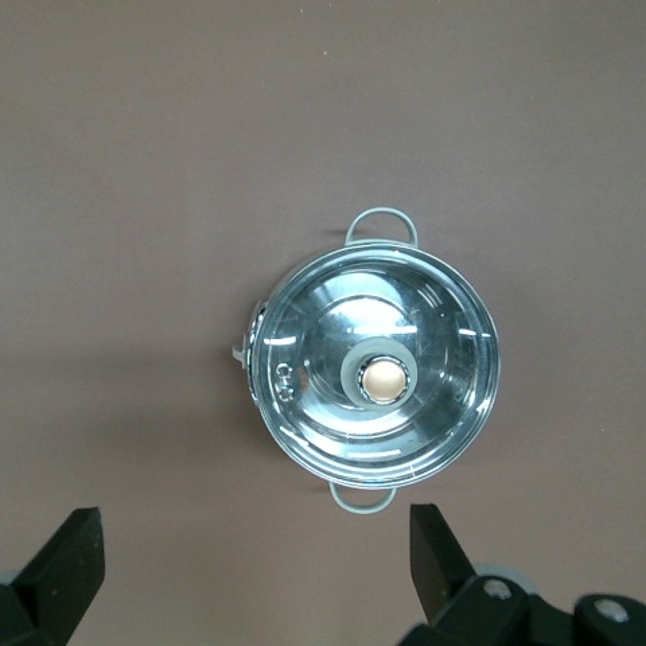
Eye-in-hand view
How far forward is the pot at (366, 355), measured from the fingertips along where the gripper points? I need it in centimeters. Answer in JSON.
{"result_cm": 30.7}

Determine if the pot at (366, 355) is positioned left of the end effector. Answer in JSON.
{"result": false}

